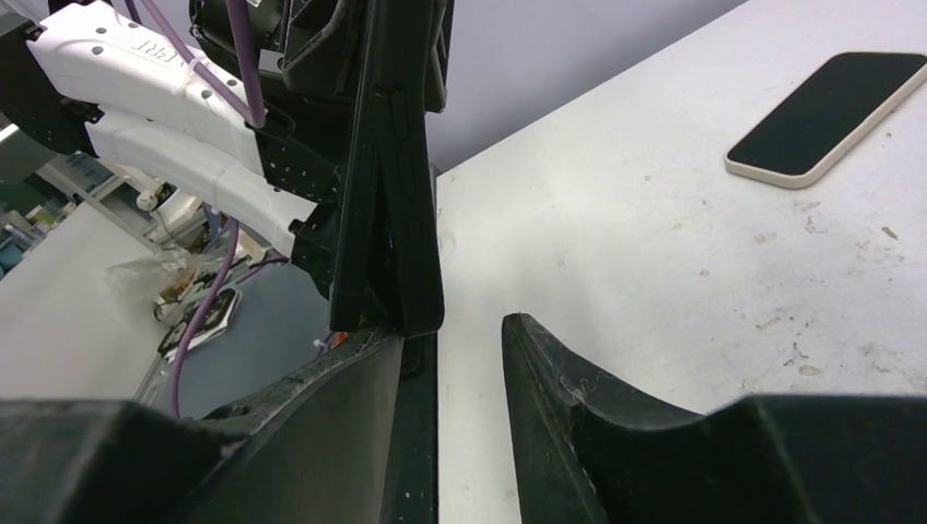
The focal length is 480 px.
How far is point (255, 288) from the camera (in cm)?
80.2
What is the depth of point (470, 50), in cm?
63.9
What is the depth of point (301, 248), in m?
0.426
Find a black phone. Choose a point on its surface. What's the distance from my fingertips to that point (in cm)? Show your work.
Where the fingertips would meet: pixel (450, 319), depth: about 14.9 cm
Black phone: pixel (860, 84), depth: about 37.5 cm
Forward = object depth - fingertip depth = 37.5 - 14.9 = 22.6 cm
Right of the fingertips: about 32.4 cm
Down from the fingertips: about -16.0 cm
Total distance = sqrt(forward^2 + right^2 + down^2) = sqrt(22.6^2 + 32.4^2 + (-16.0)^2) = 42.6 cm
